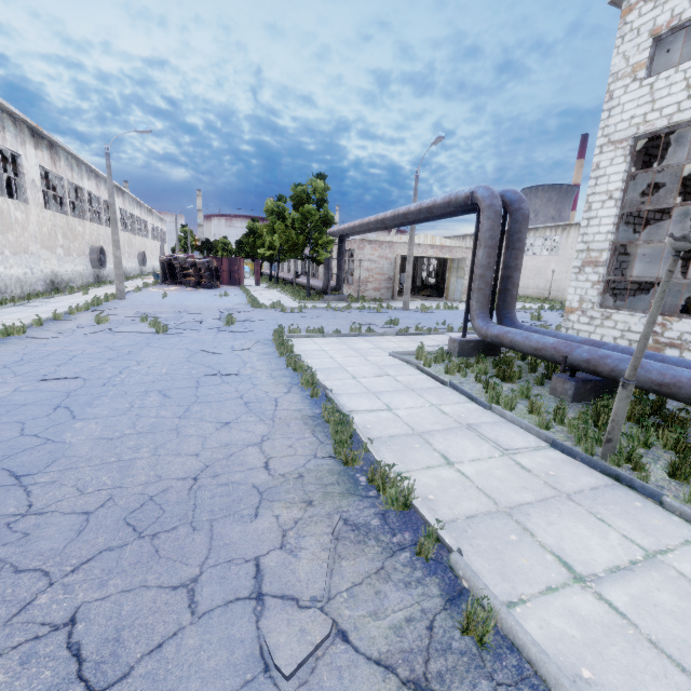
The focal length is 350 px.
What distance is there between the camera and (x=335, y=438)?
538 centimetres

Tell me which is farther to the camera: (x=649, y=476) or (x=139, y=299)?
(x=139, y=299)

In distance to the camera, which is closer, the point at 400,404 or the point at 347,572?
the point at 347,572

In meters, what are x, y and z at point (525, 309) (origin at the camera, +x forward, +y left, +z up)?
(27.83, -14.48, 2.91)

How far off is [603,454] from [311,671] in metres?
5.21

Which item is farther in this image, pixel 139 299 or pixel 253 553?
pixel 139 299

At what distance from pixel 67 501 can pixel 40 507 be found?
0.77 feet

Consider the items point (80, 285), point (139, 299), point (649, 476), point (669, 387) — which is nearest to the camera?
point (649, 476)

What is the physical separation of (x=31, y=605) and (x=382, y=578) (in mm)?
2862

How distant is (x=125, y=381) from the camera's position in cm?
773

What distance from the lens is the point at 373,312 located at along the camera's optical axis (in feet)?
70.5

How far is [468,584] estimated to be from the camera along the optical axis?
3.06m

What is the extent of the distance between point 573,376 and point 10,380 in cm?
1248

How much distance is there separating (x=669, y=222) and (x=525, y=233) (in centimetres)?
729

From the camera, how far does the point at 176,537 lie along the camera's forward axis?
3.49 metres

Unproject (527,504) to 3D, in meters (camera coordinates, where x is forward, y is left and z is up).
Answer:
(4.24, -2.23, -1.96)

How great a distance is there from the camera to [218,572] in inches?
123

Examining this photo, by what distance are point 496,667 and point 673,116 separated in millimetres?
13519

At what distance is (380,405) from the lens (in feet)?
23.1

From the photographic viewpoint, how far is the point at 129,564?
3.16 metres

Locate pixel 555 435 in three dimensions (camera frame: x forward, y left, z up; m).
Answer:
(6.12, -3.72, -1.60)

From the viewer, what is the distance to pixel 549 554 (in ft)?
11.5

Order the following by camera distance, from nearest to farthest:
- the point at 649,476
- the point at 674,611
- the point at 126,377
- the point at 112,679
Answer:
the point at 112,679
the point at 674,611
the point at 649,476
the point at 126,377
